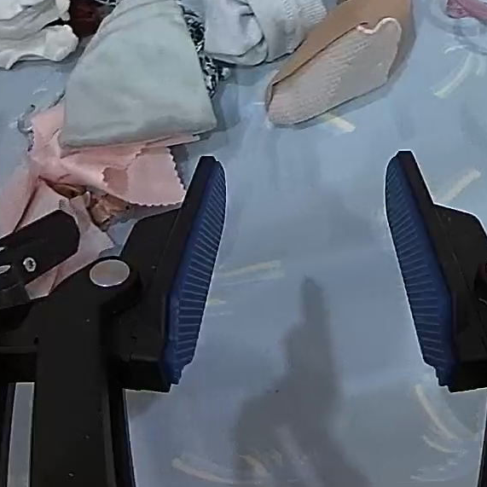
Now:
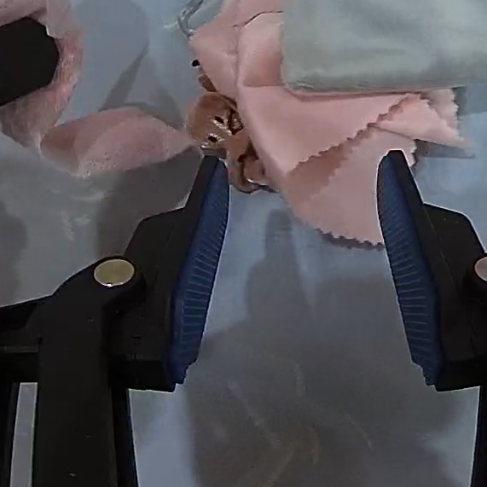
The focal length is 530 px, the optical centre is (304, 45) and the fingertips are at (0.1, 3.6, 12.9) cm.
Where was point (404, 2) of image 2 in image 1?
[126, 95]
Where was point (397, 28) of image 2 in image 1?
[117, 111]
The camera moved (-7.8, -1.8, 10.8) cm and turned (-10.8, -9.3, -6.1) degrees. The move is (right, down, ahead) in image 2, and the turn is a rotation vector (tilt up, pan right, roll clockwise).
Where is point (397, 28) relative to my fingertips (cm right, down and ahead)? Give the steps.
In image 1: (117, 111)
Lens distortion: too large to triangulate
Estimated depth ≈ 14.5 cm
Right of the camera = (x − centre x) × depth / focal length = (397 − 304) × 14.5 / 530 = 2.5 cm
Down from the camera = (y − centre y) × depth / focal length = (28 − 45) × 14.5 / 530 = -0.5 cm
From the fingertips = (right, down, depth) − fingertips = (2.5, -0.5, 14.5) − (0.1, 3.6, 12.9) = (2.4, -4.1, 1.6) cm
Between the fingers? no
